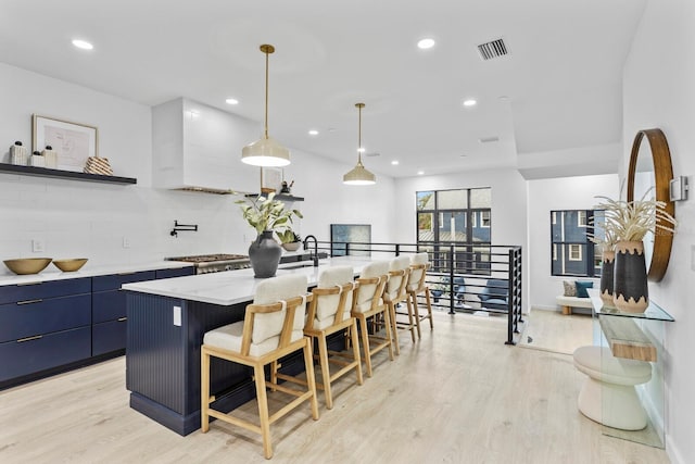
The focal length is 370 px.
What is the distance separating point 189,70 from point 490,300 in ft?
25.6

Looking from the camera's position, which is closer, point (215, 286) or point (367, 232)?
point (215, 286)

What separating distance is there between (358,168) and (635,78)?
2562 millimetres

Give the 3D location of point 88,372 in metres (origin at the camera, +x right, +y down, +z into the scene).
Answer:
(-2.30, 1.24, 3.27)

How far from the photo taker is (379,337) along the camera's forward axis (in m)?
4.07

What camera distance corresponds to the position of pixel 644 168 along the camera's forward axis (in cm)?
240

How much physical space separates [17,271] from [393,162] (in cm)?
617

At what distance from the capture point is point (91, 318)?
340 cm

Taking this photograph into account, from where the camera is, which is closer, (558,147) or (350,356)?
(350,356)

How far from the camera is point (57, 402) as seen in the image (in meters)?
2.69

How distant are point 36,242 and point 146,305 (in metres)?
1.93

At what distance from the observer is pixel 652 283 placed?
2.42m

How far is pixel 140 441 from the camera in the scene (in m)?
2.18

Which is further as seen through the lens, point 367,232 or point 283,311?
point 367,232

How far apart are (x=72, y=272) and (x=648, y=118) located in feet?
16.0

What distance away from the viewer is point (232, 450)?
2104 mm

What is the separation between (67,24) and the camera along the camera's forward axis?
2686mm

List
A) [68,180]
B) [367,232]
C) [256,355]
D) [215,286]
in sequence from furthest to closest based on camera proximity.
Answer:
[367,232]
[68,180]
[215,286]
[256,355]

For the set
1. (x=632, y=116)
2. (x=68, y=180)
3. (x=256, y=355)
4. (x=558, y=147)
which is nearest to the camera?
(x=256, y=355)

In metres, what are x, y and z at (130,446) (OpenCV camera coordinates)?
(-1.26, 1.25, 2.14)

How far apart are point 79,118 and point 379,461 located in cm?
423

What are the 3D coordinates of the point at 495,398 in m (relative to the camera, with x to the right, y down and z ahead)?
(1.11, 1.24, 2.75)

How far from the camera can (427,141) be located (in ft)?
19.8
